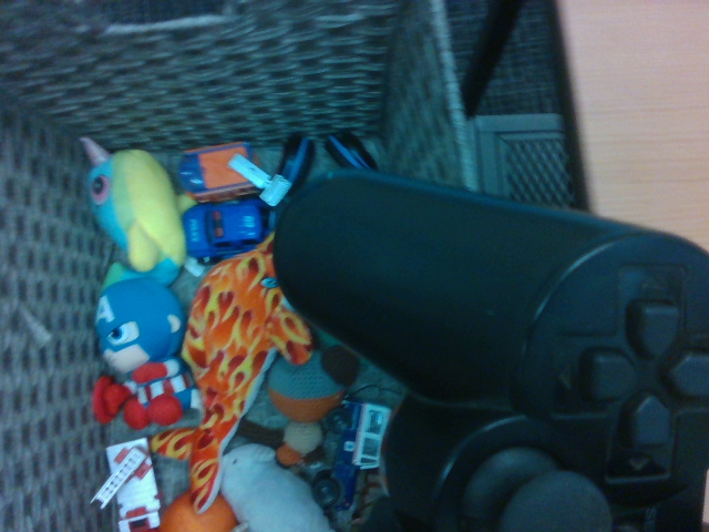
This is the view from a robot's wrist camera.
| camera range to pixel x=558, y=23 | 329 millimetres |
| camera range to pixel x=688, y=54 | 320 millimetres |
| estimated 3D distance, pixel x=644, y=149 to pixel x=558, y=23 | 74 millimetres |
| true distance pixel x=690, y=39 to pixel x=627, y=131 | 56 millimetres |
| pixel x=644, y=149 depth from viewpoint | 312 millimetres |
| lens-to-pixel x=690, y=39 distance | 321 millimetres |
